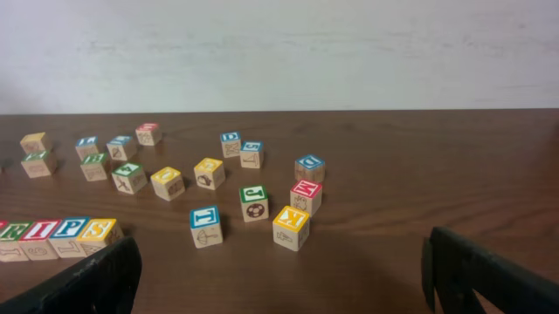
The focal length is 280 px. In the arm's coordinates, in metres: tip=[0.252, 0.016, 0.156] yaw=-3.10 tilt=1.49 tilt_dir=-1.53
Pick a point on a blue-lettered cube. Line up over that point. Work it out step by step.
Blue-lettered cube: at (309, 164)
Spot straight below the gripper: below the image
Error right in the image: about 0.037 m
Error up in the image: about 0.265 m
Image right, in the arm's axes = (cos(yaw), sin(yaw)) = (cos(-3.10), sin(-3.10)) = (-0.999, -0.042)
Image up, in the arm's axes = (-sin(yaw), cos(yaw)) = (0.042, -0.999)
Move = error right * image right + error up * image up = 0.037 * (-0.999, -0.042) + 0.265 * (0.042, -0.999) = (-0.026, -0.266) m
Goal = tip + move = (0.252, 0.016) + (-0.026, -0.266) = (0.226, -0.250) m
Distance to move = sqrt((-0.026)^2 + (-0.266)^2) = 0.267 m
Lined up before moving (within 0.02 m)? 0.267 >= 0.02, so no
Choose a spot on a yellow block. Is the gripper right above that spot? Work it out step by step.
Yellow block: at (292, 218)
Spot straight below the gripper: below the image
Error right in the image: about 0.010 m
Error up in the image: about 0.162 m
Image right, in the arm's axes = (cos(yaw), sin(yaw)) = (cos(-3.10), sin(-3.10)) = (-0.999, -0.042)
Image up, in the arm's axes = (-sin(yaw), cos(yaw)) = (0.042, -0.999)
Move = error right * image right + error up * image up = 0.010 * (-0.999, -0.042) + 0.162 * (0.042, -0.999) = (-0.003, -0.162) m
Goal = tip + move = (0.252, 0.016) + (-0.003, -0.162) = (0.249, -0.146) m
Distance to move = sqrt((-0.003)^2 + (-0.162)^2) = 0.162 m
Lined up (within 0.02 m)? 0.162 >= 0.02, so no
